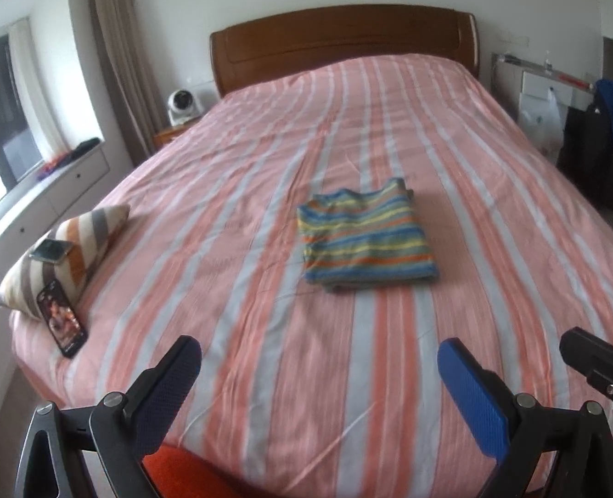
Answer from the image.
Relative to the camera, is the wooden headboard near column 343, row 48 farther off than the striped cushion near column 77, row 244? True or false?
true

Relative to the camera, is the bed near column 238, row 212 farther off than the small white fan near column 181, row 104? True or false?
false

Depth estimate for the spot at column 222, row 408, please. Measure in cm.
~27.8 cm

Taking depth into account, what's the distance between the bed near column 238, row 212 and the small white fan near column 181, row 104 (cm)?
~193.2 cm

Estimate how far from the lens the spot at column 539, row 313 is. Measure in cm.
~29.4 cm

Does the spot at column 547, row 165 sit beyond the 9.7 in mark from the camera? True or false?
true

